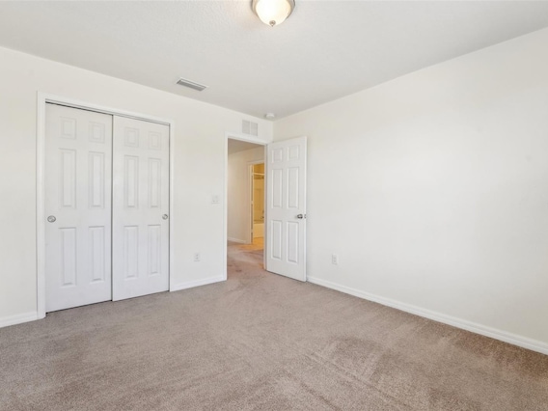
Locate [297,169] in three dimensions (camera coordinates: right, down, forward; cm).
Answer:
(34, -52, 392)

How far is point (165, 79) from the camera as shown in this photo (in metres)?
2.98

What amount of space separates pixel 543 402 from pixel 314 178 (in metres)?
2.88

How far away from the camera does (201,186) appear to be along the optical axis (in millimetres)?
3646

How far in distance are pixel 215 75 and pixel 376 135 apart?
1894 millimetres

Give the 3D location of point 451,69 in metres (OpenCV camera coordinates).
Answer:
(1.65, -1.26, 2.53)

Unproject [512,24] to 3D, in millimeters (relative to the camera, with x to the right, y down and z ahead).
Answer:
(1781, -1349, 2030)

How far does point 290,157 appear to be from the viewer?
4.02m

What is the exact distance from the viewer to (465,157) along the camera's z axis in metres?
2.45

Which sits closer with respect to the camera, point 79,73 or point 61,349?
point 61,349

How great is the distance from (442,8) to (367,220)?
204 cm

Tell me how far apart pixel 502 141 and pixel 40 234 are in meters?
4.19

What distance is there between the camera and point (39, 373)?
1.76m

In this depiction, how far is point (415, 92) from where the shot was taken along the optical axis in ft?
9.11

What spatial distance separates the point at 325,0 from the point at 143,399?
270 centimetres

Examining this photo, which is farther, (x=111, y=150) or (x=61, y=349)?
(x=111, y=150)

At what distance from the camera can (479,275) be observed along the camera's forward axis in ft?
7.81

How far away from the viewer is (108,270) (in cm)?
302

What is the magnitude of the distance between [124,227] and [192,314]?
4.18 feet

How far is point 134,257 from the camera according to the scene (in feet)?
10.4
